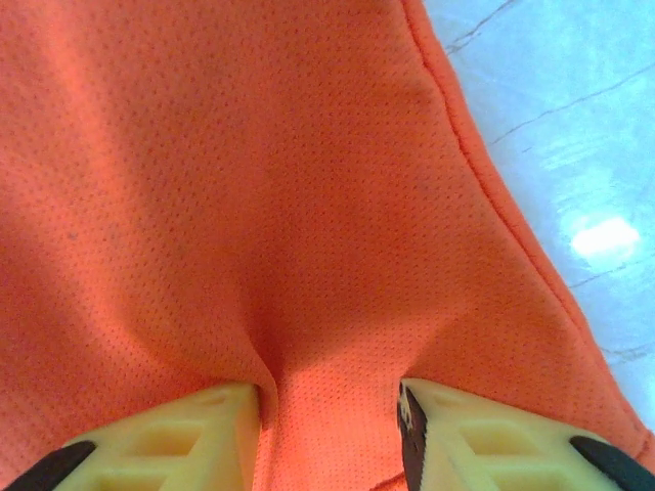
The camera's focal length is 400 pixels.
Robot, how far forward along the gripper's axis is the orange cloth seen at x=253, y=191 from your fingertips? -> ~0.7 cm
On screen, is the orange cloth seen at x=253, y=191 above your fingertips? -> Yes
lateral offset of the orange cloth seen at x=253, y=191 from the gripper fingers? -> Left: 1.5 cm
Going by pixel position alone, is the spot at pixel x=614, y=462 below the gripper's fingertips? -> Yes
